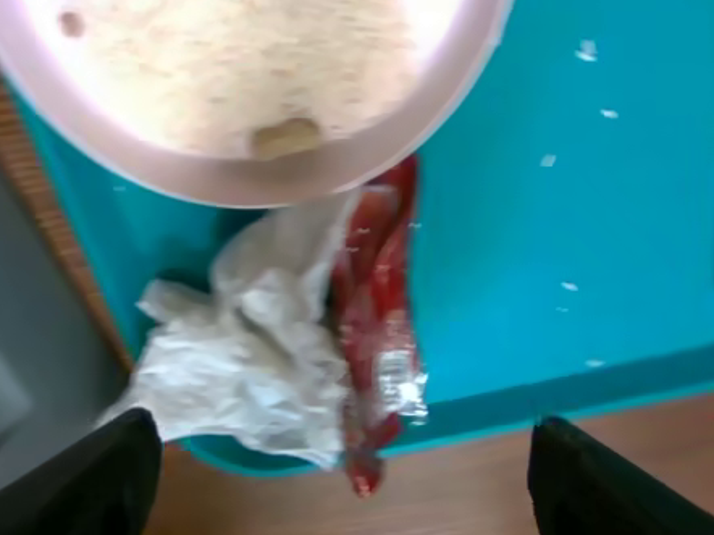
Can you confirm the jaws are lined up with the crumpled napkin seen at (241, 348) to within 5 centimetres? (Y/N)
N
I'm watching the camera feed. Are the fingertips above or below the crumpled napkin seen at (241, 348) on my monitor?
below
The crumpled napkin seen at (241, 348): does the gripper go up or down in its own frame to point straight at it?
down
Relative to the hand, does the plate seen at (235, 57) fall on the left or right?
left
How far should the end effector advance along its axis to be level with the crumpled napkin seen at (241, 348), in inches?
4 inches
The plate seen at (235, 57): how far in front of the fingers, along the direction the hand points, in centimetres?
13 centimetres
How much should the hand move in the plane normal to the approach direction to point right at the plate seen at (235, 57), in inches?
left 2 inches, up 2 inches
